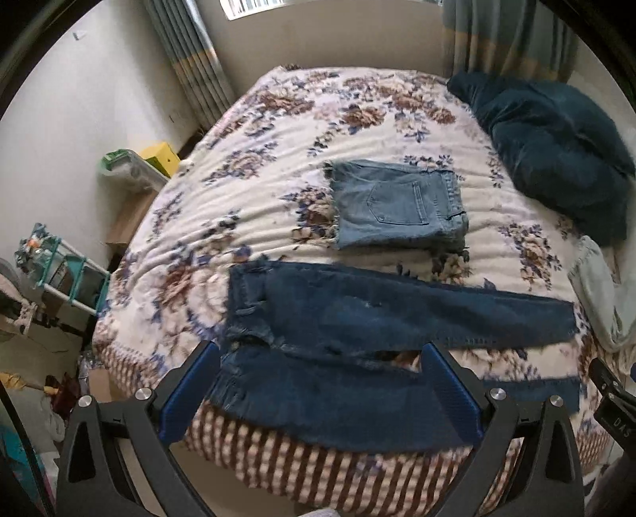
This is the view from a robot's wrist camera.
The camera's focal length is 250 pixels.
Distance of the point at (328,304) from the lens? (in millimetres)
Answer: About 508 mm.
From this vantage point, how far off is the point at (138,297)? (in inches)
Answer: About 24 in.
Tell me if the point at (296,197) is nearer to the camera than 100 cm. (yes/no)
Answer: Yes.
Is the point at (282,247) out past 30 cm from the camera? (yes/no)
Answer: Yes.
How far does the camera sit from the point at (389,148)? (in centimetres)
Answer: About 71 cm.
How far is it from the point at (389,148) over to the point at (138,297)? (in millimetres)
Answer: About 951 mm.
